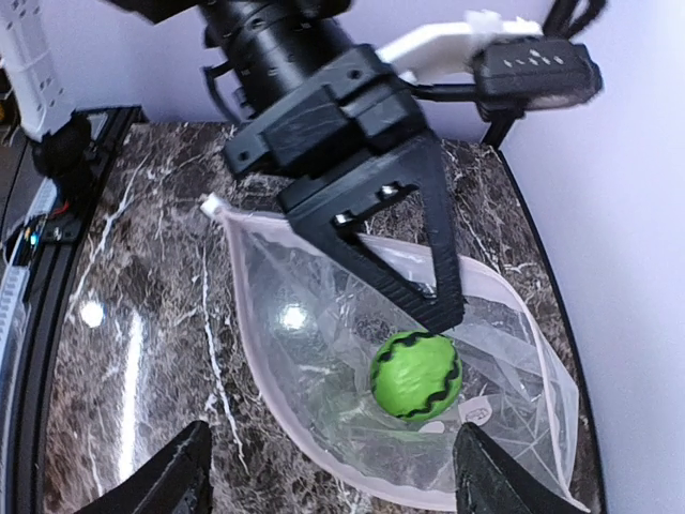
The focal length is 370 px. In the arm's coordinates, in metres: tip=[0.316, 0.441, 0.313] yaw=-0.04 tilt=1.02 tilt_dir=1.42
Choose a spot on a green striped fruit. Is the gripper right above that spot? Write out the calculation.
Green striped fruit: pixel (422, 356)
Going straight down, the gripper lands at: (283, 458)
Offset right in the image ≈ 0.047 m
Offset up in the image ≈ 0.041 m
Image right, in the arm's axes = (cos(yaw), sin(yaw)) = (cos(-0.04), sin(-0.04)) = (0.999, -0.040)
Image up, in the arm's axes = (-sin(yaw), cos(yaw)) = (0.040, 0.999)
Move = offset right · image right + offset up · image up = 0.047 · (0.999, -0.040) + 0.041 · (0.040, 0.999) = (0.049, 0.039) m
New position = tip + move = (0.316, 0.441) + (0.049, 0.039) = (0.365, 0.480) m
Distance to move = √(0.049² + 0.039²) = 0.063 m
Lined up (within 0.02 m)? 0.063 ≥ 0.02, so no
